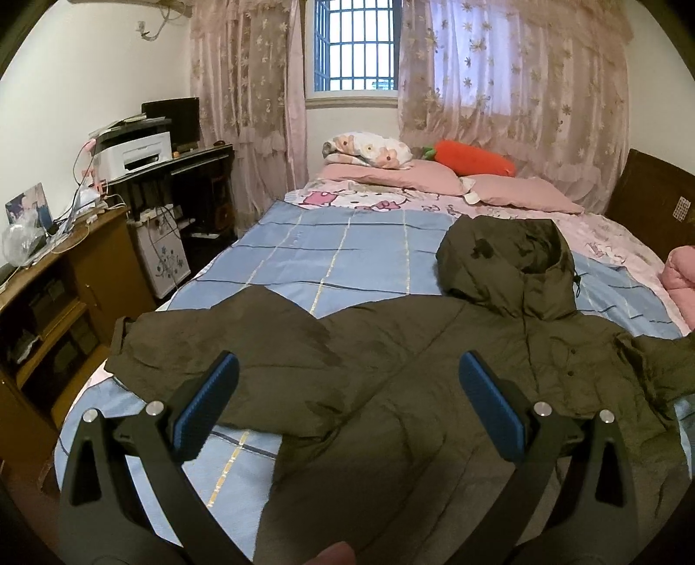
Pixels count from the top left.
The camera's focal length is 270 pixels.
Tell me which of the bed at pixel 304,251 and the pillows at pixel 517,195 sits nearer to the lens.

The bed

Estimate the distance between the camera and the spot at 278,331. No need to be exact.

Around 310 mm

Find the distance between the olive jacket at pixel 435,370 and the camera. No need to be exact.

Around 309 mm

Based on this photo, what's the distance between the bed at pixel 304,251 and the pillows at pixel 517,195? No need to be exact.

Around 1042 mm

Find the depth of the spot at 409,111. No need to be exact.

Around 1251 mm

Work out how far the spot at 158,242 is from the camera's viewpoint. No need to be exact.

Around 1111 mm

